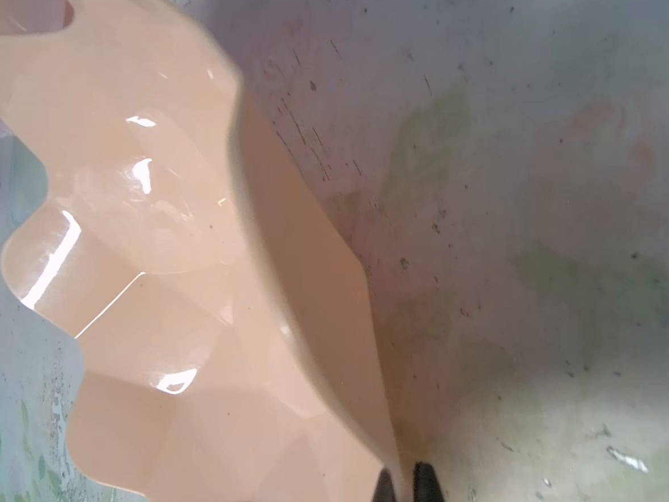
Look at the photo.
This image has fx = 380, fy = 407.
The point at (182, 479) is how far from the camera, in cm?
About 21.6 cm.
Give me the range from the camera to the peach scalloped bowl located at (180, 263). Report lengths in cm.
About 20.5 cm.
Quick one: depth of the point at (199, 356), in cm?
About 22.1 cm.
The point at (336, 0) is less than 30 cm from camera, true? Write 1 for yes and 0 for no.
1
